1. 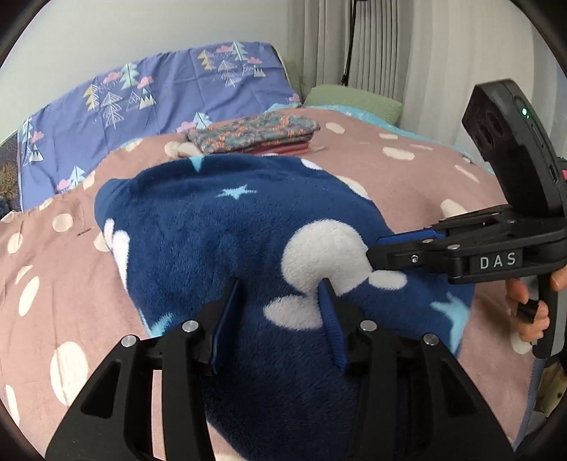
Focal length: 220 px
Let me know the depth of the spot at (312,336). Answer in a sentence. The spot at (312,336) sits about 0.090 meters away.
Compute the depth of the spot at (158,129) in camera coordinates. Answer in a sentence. The depth is 0.748 meters.
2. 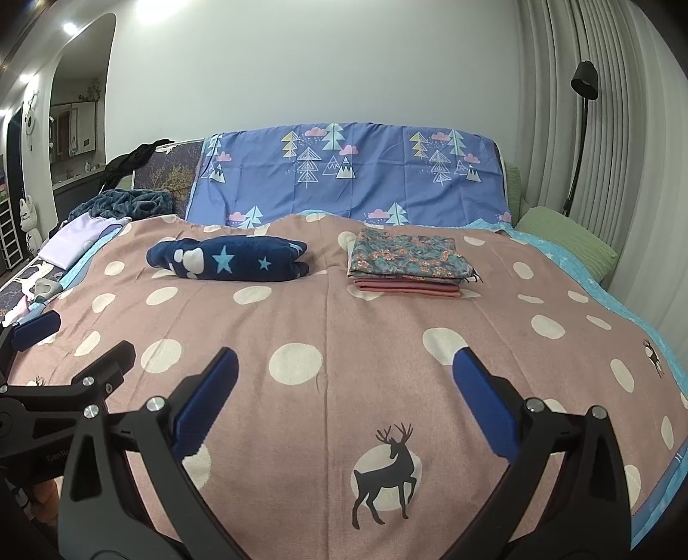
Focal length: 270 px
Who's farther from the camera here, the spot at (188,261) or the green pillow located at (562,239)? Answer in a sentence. It's the green pillow located at (562,239).
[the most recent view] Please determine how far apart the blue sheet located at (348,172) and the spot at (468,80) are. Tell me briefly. Estimated: 0.939 meters.
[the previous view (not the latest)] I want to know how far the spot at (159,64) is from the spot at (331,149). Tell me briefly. Looks like 0.944 meters.
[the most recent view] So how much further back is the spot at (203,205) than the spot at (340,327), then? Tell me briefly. Around 0.634 meters deeper.
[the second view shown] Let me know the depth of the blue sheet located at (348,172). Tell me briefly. 1.084 meters.
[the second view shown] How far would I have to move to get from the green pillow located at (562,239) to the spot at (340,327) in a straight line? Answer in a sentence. That's roughly 0.991 meters.
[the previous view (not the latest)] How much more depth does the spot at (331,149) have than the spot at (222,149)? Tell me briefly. 0.095 meters.
